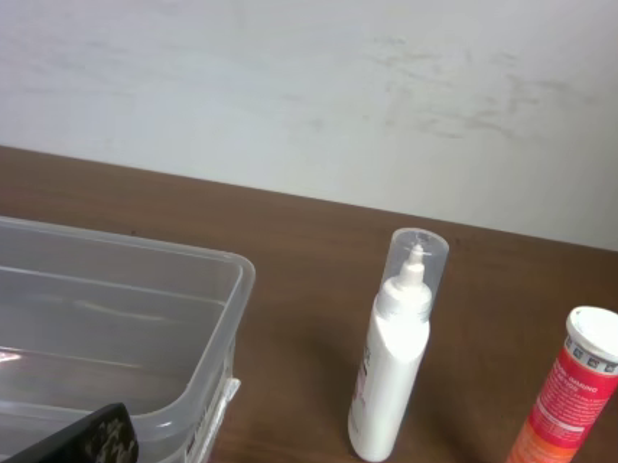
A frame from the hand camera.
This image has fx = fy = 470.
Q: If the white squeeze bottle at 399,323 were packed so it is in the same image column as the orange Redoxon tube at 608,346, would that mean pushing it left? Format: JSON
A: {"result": "no"}
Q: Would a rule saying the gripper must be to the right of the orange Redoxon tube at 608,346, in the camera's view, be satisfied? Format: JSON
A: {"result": "no"}
